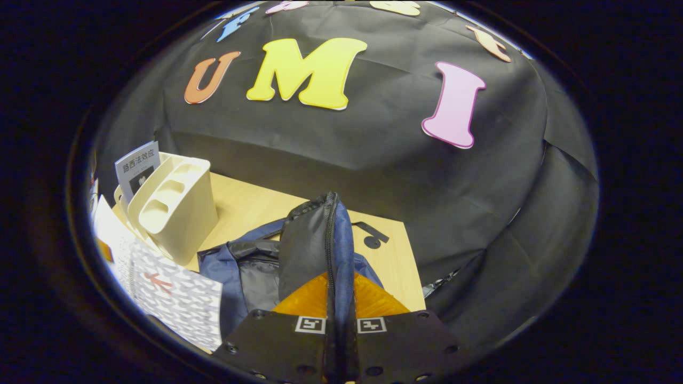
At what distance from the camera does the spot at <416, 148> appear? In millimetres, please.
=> Roughly 418 millimetres
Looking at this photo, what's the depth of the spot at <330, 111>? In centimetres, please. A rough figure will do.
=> Roughly 41 centimetres
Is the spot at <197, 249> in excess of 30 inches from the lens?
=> No
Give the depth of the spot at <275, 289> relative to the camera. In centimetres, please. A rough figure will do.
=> Roughly 30 centimetres
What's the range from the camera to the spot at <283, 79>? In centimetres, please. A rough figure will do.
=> Roughly 37 centimetres
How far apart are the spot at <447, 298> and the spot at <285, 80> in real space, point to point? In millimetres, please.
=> Roughly 1138 millimetres
